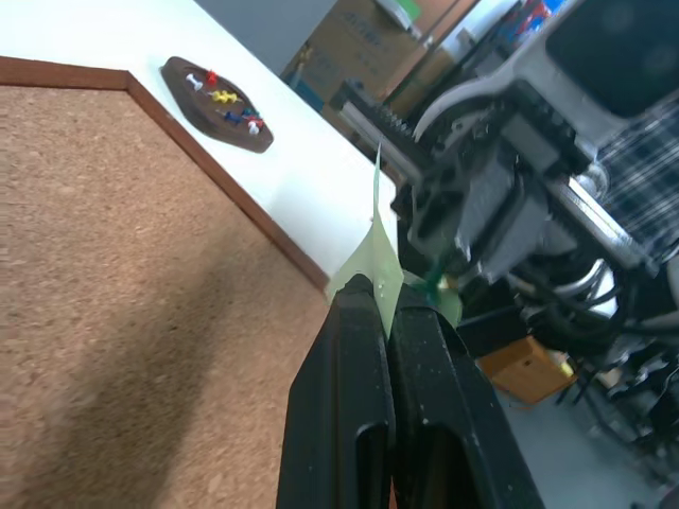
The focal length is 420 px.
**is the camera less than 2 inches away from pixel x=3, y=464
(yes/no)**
no

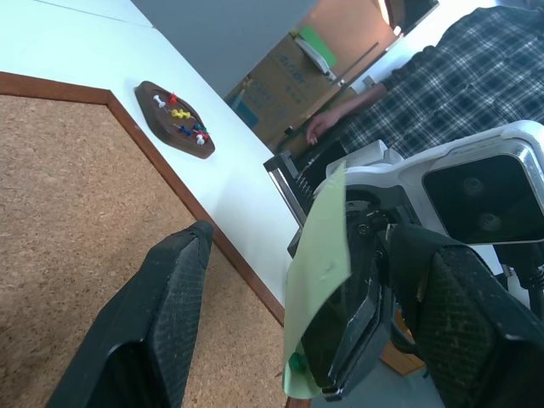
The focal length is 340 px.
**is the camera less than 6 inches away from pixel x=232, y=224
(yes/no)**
no

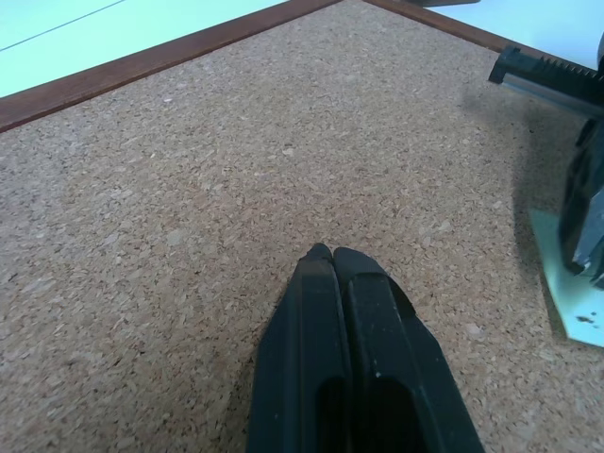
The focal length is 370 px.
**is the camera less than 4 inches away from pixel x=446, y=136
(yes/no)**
no

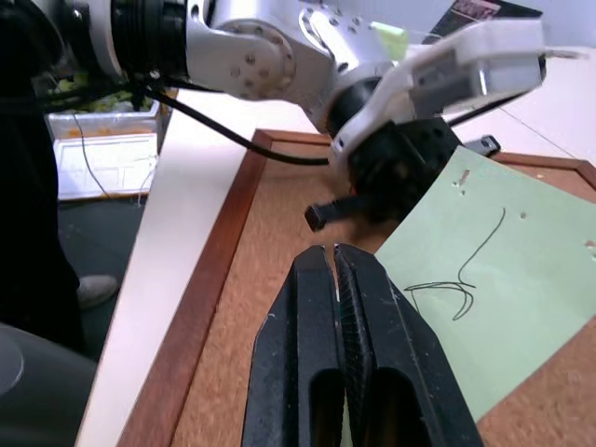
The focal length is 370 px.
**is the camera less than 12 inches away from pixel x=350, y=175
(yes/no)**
yes

